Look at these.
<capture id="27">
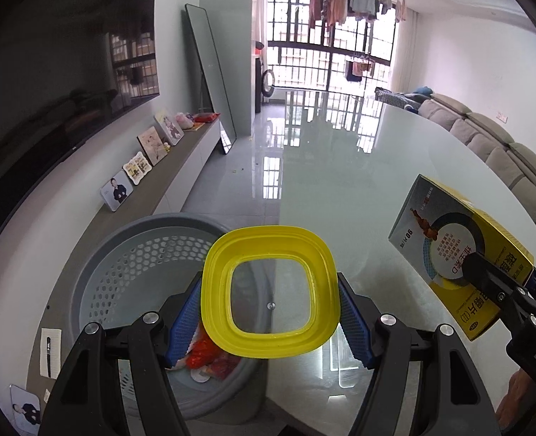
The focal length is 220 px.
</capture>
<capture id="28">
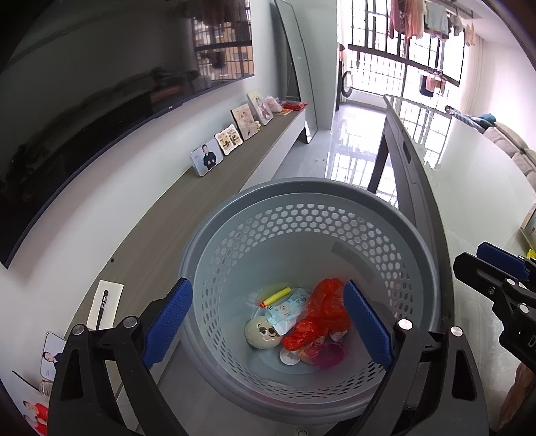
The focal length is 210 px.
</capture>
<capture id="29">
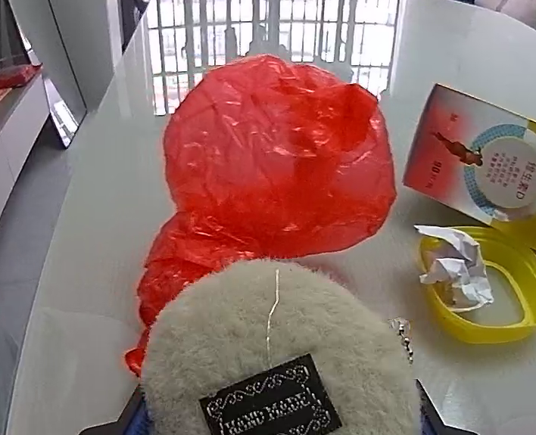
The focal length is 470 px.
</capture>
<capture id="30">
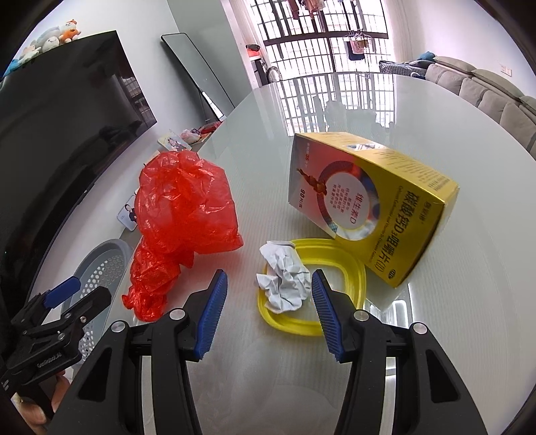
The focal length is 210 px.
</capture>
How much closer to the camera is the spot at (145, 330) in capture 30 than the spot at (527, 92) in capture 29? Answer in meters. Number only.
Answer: 0.43
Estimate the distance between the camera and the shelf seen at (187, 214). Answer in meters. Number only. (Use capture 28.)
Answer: 0.69
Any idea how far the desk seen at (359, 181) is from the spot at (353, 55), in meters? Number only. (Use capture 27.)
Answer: 3.61
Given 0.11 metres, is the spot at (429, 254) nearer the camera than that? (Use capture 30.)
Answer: no
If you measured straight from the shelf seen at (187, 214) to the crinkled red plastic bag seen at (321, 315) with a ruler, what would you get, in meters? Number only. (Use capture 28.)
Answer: 0.56
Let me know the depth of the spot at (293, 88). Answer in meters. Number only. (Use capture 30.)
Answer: 0.61
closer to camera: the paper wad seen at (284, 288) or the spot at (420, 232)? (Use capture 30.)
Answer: spot at (420, 232)
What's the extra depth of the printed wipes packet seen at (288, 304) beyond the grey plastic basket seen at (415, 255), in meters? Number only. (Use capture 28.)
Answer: 0.18
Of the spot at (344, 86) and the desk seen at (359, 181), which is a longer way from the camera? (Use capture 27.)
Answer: spot at (344, 86)
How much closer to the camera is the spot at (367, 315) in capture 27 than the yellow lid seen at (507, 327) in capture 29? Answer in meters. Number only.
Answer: 0.11
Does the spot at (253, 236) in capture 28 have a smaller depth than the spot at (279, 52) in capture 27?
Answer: yes
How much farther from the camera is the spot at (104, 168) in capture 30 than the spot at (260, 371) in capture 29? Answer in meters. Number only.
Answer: 0.66
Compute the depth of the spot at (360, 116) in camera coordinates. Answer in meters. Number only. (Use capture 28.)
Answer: 2.56
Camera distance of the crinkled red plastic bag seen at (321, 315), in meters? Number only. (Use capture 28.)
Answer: 0.31
